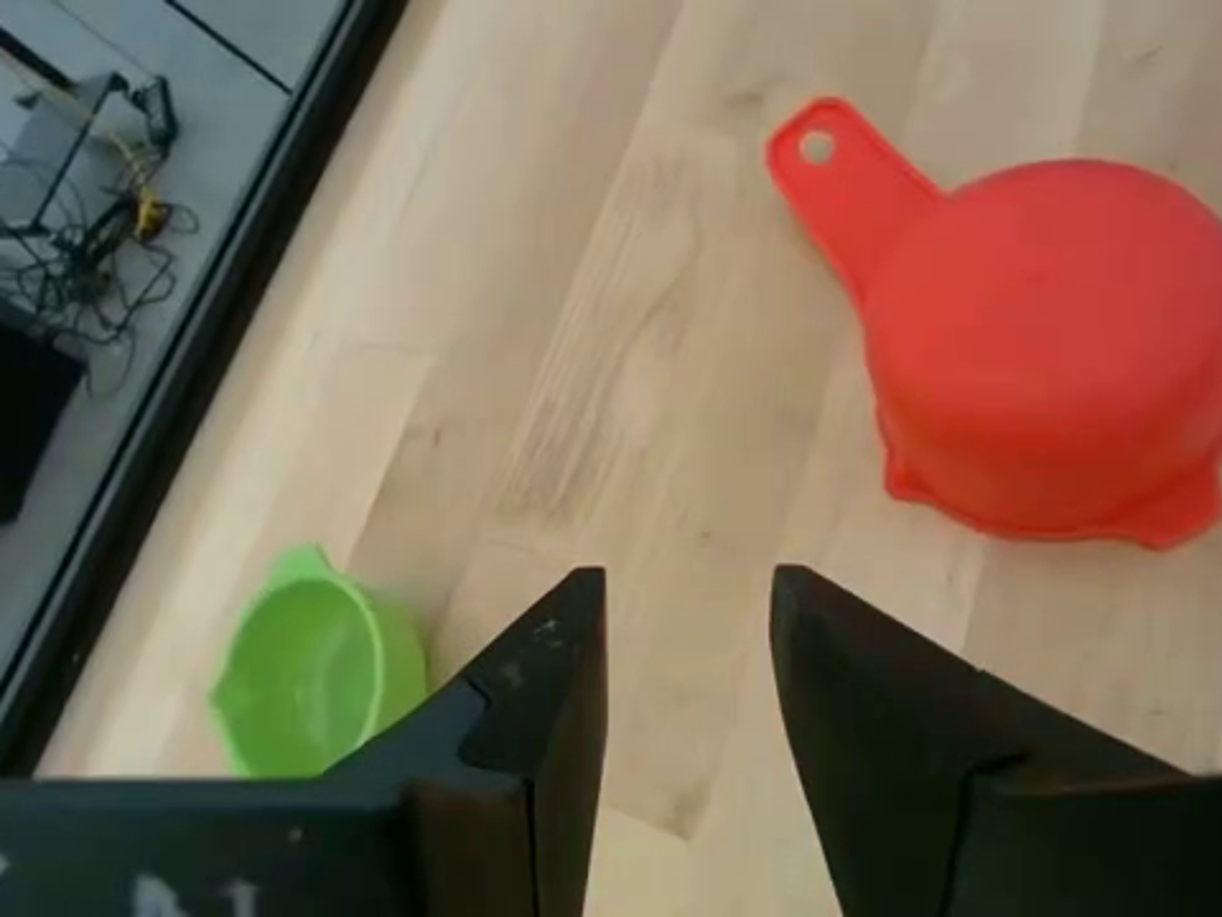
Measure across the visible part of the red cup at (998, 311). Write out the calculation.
True size ≈ 7.6 cm
Opposite edges: (952, 517), (1031, 164)
Size in the image = √((1031 − 952)² + (517 − 164)²) = 362 px
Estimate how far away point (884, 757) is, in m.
0.071
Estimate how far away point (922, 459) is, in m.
0.175
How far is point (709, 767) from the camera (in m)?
0.193
